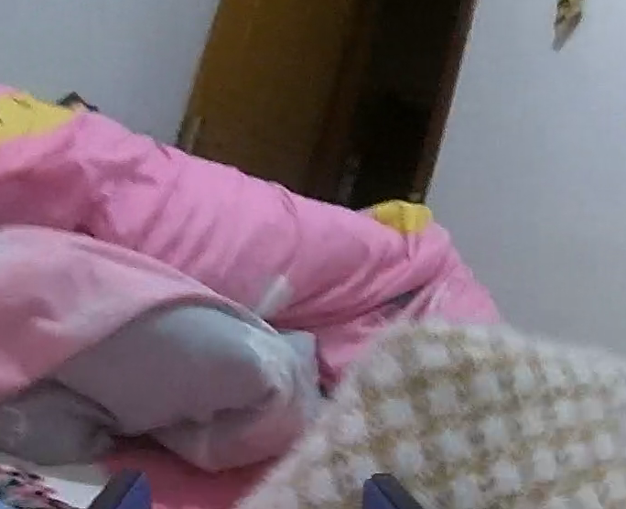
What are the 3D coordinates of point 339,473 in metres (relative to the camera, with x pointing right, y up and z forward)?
(0.006, -0.046, 0.141)

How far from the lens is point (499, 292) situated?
1859 mm

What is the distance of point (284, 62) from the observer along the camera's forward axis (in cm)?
256.8

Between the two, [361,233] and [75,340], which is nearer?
[75,340]

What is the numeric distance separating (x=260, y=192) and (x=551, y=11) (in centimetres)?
157.8

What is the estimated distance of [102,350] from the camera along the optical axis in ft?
1.439

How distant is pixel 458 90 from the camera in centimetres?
219.2

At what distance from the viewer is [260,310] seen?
63.9 centimetres

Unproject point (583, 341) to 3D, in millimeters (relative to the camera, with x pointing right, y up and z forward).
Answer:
(666, -201, 1589)

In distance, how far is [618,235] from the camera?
1.574 metres

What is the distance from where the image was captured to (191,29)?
2521 mm

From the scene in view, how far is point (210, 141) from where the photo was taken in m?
2.337

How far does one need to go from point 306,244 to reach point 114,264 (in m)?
0.254

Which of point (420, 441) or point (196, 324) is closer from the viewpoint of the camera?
point (420, 441)

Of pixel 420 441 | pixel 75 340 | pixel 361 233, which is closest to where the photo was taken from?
pixel 420 441

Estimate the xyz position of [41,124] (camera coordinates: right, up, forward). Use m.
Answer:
(-0.215, 0.108, 0.516)

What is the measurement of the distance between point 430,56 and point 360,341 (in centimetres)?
190.4

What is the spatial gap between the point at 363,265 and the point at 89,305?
0.367m

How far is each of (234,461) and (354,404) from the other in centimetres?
38.0

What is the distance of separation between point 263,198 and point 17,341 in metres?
0.321

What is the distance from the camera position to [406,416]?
148mm

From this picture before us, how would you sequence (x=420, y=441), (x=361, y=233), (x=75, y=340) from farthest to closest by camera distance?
(x=361, y=233) → (x=75, y=340) → (x=420, y=441)
